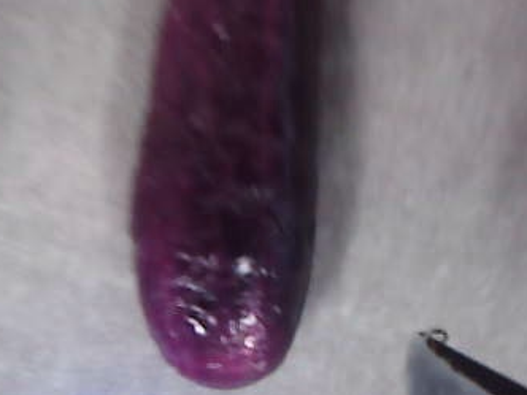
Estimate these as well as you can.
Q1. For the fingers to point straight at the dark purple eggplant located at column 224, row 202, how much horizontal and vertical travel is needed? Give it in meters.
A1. 0.013 metres to the right / 0.016 metres up.

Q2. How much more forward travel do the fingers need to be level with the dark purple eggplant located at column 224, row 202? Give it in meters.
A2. 0.035 metres.

